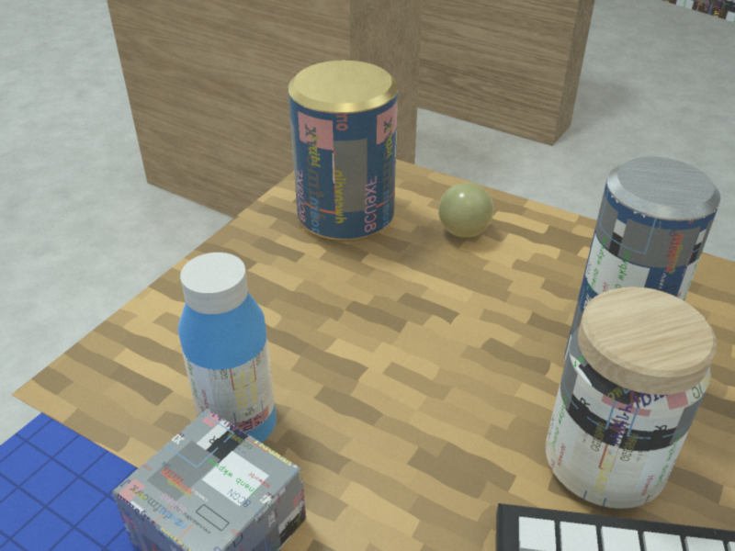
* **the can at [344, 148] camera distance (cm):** 49.3
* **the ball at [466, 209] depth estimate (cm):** 52.3
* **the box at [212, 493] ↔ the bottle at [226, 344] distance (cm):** 6.8
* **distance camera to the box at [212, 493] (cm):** 33.2
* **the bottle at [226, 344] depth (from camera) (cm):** 35.4
